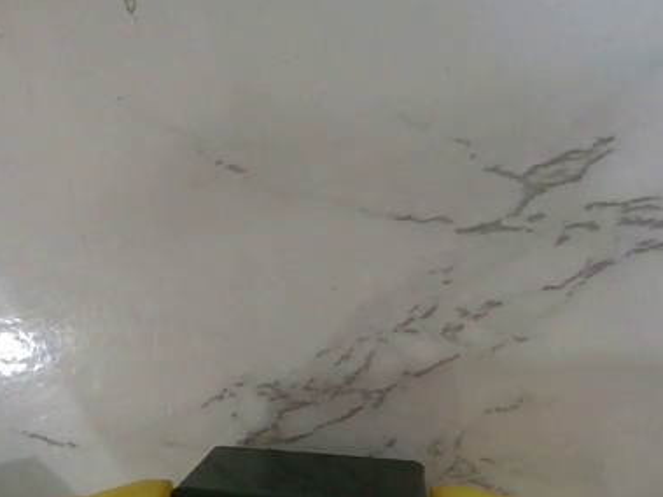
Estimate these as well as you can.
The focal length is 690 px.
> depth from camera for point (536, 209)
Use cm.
~10.2 centimeters
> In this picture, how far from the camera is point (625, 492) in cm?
~10.1 centimeters
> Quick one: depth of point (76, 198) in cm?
~11.0 centimeters
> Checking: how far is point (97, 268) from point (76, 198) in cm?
~1.2 centimeters
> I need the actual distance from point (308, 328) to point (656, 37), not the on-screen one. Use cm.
~6.6 centimeters
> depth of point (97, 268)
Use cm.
~11.0 centimeters
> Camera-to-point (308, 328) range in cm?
~10.6 centimeters
